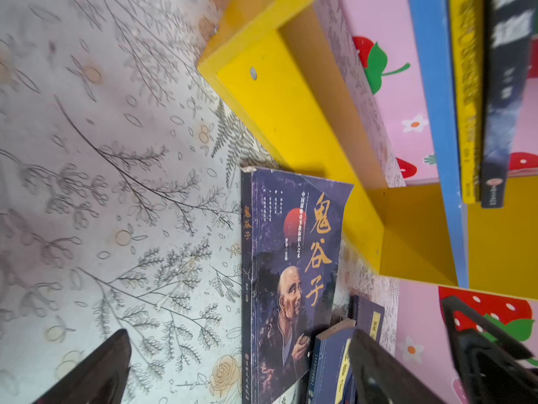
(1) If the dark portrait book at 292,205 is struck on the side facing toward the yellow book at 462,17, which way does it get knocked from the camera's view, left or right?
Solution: Left
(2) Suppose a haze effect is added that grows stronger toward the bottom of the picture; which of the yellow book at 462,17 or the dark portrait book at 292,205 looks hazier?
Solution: The dark portrait book
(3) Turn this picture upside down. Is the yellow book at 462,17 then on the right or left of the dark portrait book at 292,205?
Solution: Left
